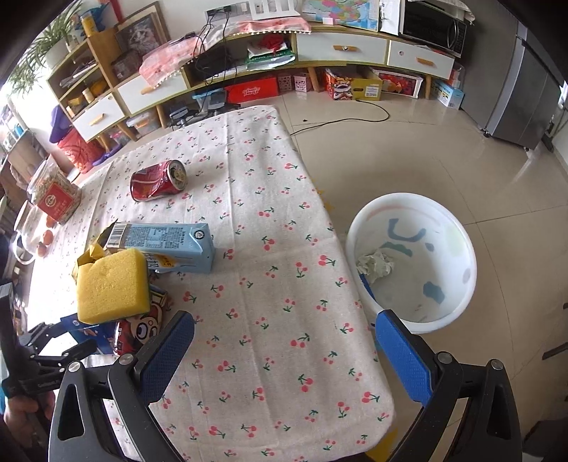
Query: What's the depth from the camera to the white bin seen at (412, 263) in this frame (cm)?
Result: 37.5
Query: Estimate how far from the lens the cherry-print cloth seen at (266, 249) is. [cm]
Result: 23.9
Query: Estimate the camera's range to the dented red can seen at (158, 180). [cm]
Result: 27.3
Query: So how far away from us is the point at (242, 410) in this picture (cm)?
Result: 16.7
